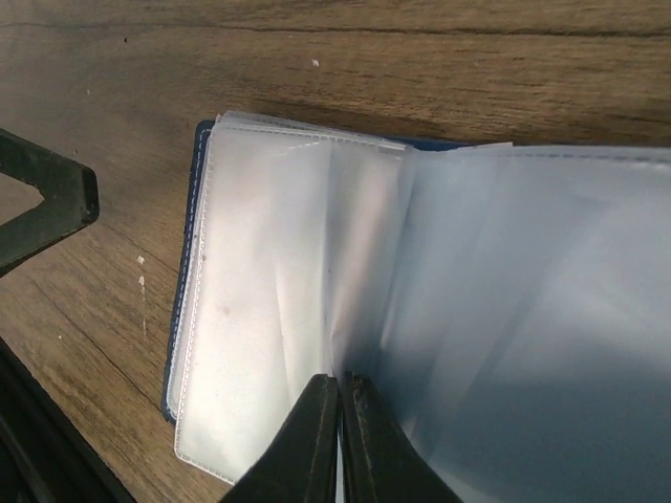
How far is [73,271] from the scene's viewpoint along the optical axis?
19.5 cm

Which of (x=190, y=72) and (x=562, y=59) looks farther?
(x=190, y=72)

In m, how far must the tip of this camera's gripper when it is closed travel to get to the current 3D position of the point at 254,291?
0.04

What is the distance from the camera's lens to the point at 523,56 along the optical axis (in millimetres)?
83

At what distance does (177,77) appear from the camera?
151mm

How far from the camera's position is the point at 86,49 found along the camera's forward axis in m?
0.19

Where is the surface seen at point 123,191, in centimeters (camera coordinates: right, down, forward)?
(-8.8, -2.5, 17.1)

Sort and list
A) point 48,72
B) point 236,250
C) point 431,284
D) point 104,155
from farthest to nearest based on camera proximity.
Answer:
point 48,72
point 104,155
point 236,250
point 431,284

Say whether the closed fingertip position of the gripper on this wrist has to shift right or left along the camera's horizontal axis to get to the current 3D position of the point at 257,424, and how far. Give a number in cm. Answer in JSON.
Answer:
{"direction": "left", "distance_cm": 2.3}

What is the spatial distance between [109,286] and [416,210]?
145 millimetres

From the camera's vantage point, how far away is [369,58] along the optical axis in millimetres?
104

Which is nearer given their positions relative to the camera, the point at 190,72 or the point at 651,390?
the point at 651,390

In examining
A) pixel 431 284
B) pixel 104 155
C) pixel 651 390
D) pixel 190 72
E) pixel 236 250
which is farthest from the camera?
pixel 104 155

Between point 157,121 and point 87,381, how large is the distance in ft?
0.40

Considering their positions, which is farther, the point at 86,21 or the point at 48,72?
the point at 48,72

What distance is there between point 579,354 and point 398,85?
70 millimetres

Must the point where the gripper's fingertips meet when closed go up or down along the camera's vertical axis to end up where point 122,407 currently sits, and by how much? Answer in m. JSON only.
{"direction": "down", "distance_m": 0.030}

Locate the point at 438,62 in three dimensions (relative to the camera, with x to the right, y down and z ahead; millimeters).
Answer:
(24, -44, 94)

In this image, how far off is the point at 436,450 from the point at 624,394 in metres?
0.04

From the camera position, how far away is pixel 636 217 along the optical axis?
2.59 inches

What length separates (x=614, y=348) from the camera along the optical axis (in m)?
0.07

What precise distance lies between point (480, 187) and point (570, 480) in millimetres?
56

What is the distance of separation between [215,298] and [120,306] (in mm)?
74

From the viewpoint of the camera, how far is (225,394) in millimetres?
119

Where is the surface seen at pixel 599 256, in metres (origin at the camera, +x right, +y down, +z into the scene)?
(0.045, 0.001, 0.068)

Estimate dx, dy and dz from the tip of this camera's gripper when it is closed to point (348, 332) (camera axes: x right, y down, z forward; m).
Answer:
(0.002, -0.015, 0.000)

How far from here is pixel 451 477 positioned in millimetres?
87
